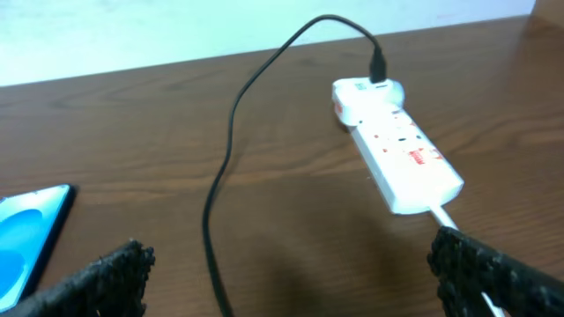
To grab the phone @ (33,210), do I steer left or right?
Left.

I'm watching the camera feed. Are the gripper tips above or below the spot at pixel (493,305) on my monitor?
Above.

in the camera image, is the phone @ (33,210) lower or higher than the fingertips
Higher.

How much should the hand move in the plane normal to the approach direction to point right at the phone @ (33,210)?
Left: 0.248 metres, then down: 0.096 metres.

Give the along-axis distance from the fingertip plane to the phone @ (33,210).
~0.162 metres.

